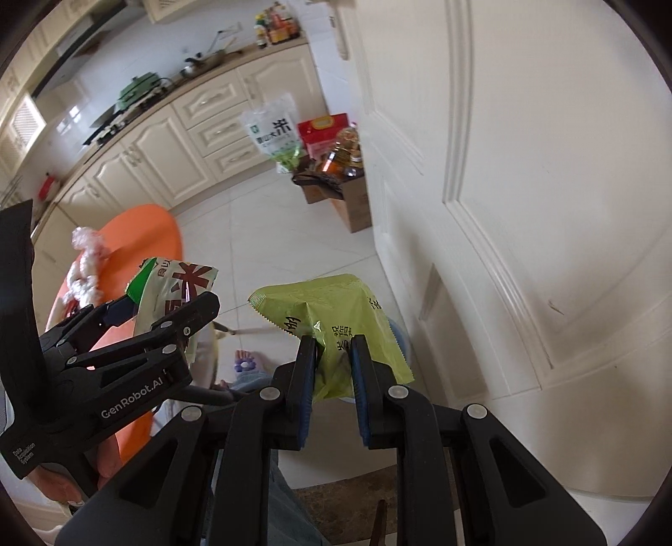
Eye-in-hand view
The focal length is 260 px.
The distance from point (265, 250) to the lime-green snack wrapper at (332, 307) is 114.0cm.
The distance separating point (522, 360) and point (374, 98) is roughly 47.7cm.
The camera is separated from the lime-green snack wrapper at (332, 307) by 12.8cm.
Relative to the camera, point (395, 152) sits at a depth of 41.6cm.
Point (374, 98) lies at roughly 39.7cm from the camera.
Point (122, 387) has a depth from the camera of 7.3cm.
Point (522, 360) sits 20.2cm from the camera.
